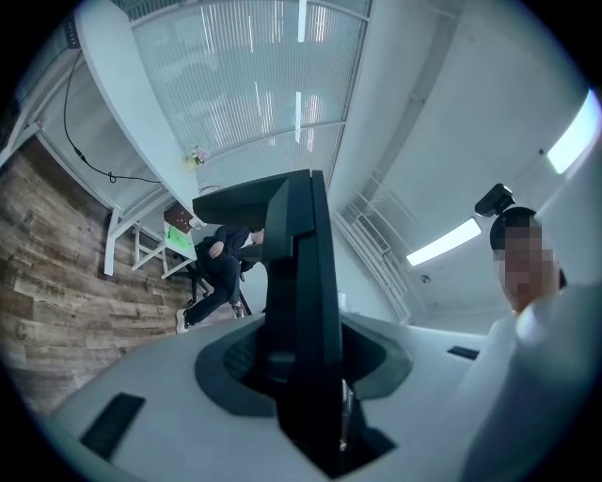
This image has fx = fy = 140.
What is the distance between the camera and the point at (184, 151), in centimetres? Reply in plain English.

In this image, the depth of the point at (184, 151) is roughly 75.6 cm.

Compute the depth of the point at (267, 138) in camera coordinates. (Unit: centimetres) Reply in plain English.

The point at (267, 138) sits 103.5 cm from the camera.

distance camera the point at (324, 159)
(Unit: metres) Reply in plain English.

The z-distance from the camera to the point at (324, 159) is 1.634 m.

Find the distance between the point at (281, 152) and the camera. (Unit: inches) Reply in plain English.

The point at (281, 152) appears at a camera distance of 49.1 in.

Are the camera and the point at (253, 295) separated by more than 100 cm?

yes

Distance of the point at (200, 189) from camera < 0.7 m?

no

